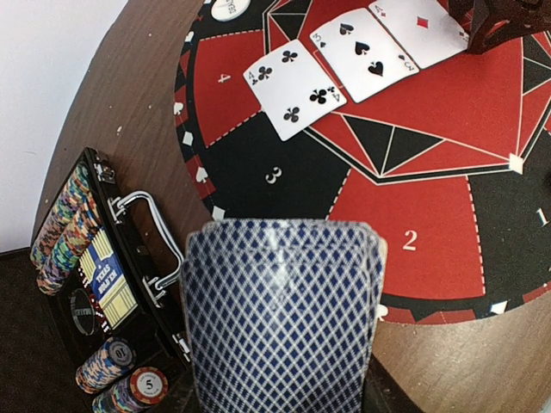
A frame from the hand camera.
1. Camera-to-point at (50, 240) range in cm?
Around 29.1 centimeters
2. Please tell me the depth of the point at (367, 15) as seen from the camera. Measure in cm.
Around 21.0 centimeters
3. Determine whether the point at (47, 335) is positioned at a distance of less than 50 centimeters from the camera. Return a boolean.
True
